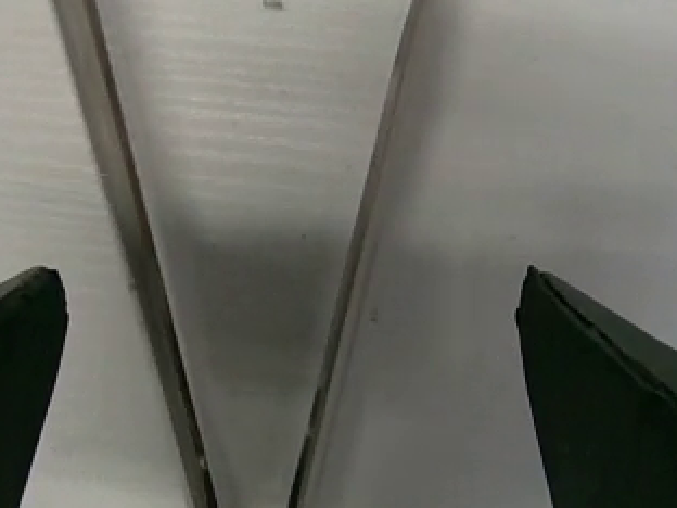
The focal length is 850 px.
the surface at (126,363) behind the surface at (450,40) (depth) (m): 0.031
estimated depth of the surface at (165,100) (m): 0.182
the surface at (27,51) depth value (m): 0.179
